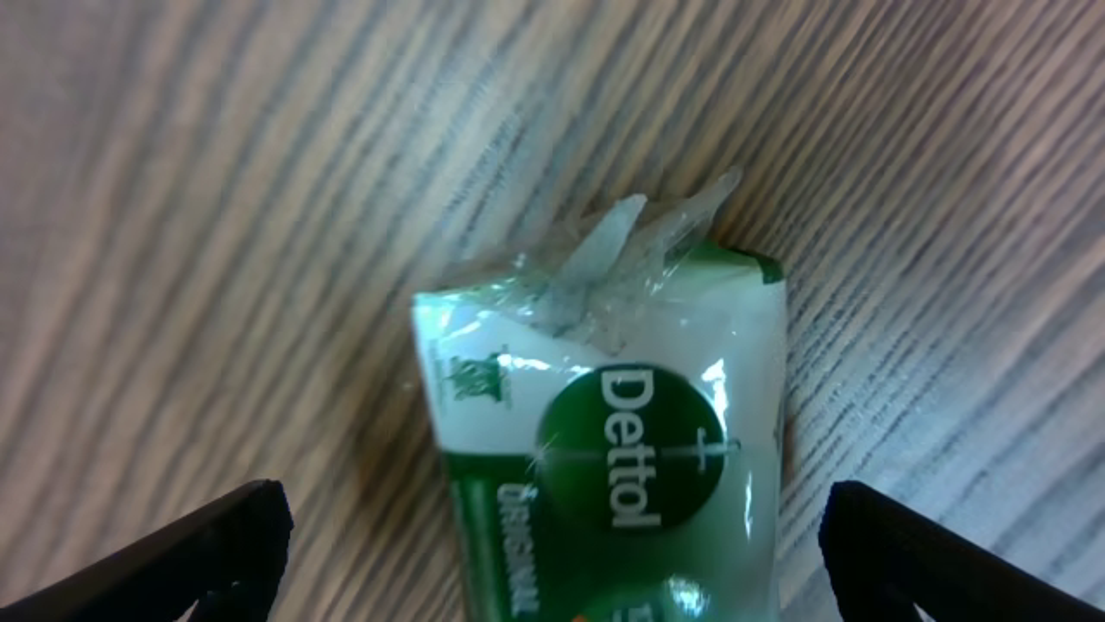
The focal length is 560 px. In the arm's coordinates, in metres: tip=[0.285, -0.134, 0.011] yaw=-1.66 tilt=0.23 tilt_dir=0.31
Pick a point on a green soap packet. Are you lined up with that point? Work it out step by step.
Green soap packet: pixel (608, 465)
Going straight down, the gripper lands at: (546, 514)
Gap right in the image: about 0.011 m
Gap up in the image: about 0.014 m
Image right, in the arm's axes = (cos(yaw), sin(yaw)) = (cos(-1.66), sin(-1.66)) = (-0.089, -0.996)
Image up, in the arm's axes = (-sin(yaw), cos(yaw)) = (0.996, -0.089)
Move = gap right * image right + gap up * image up = 0.011 * (-0.089, -0.996) + 0.014 * (0.996, -0.089) = (0.013, -0.012) m
New position = tip + move = (0.285, -0.134) + (0.013, -0.012) = (0.298, -0.146) m
Length of the move = sqrt(0.013^2 + (-0.012)^2) = 0.018 m
Lined up (within 0.02 m)? 0.018 < 0.02, so yes
